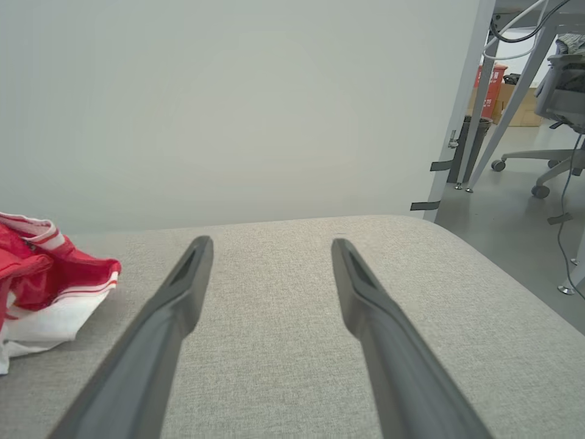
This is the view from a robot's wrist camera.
Does the camera see the spot at 464,360 at a greater distance than the plain pale wall located at 177,104? Answer in JSON. -> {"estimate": false}
I'd like the distance from the camera to the rolling chair located at 573,122. Report lengths in centimeters. No need to be exact. Answer in JSON. -> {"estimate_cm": 135}
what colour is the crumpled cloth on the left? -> It's red and white.
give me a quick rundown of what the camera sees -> Two dark gripper fingers reach over a light beige-grey, fabric-like surface, with a crumpled red and white cloth at the left edge. A plain pale panel stands behind the surface. On the right, past the panel, there's a grey floor with part of a wheeled chair, metal legs and some cables.
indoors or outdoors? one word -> Indoors
Guess how far the spot at 209,169 is from the lens. Report lengths in centimeters. No need to be exact. Answer in JSON. -> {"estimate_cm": 56}
Tell me the distance from the viewpoint to the spot at 198,105. Report lengths in centimeters. No need to be exact. Answer in JSON. -> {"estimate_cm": 50}
